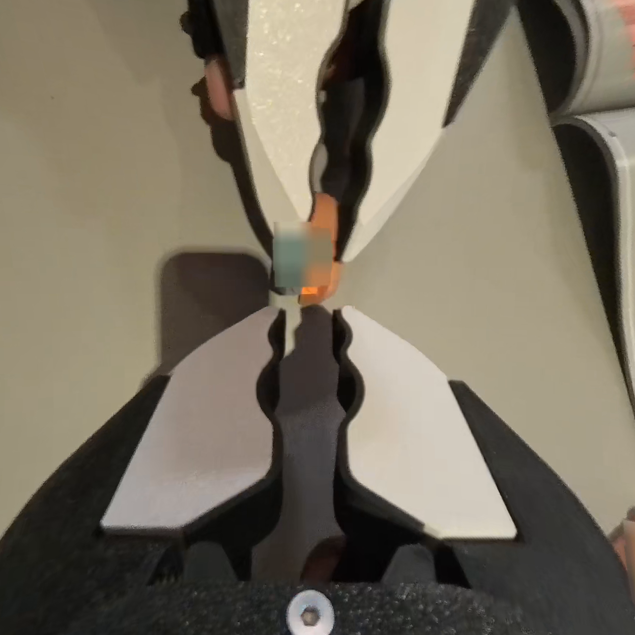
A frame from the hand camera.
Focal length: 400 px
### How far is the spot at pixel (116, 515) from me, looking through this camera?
About 6 cm.

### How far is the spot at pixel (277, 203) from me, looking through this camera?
About 13 cm.

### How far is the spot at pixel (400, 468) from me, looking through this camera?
About 7 cm.

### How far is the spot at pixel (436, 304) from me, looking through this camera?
About 19 cm.

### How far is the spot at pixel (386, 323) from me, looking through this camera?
About 19 cm.

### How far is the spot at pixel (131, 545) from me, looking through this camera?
About 6 cm.

